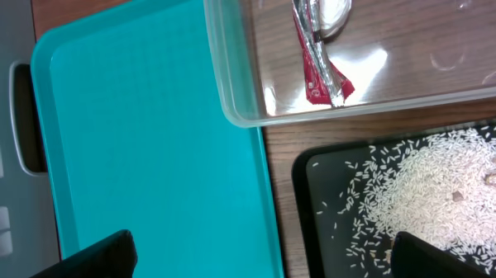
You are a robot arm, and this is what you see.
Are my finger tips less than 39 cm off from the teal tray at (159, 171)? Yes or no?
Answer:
yes
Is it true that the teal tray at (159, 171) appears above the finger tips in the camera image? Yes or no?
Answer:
Yes.
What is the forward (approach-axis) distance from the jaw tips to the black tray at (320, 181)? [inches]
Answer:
6.9 in.
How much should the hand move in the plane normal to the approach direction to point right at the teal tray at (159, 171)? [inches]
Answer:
The in-plane displacement from the gripper axis to the teal tray at (159, 171) amounts to 5.1 in to the left and 3.8 in down.
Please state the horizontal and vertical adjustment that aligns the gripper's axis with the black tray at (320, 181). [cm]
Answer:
To line the gripper up with the black tray at (320, 181) in its own frame, it should move 6.1 cm to the right and 8.1 cm down.
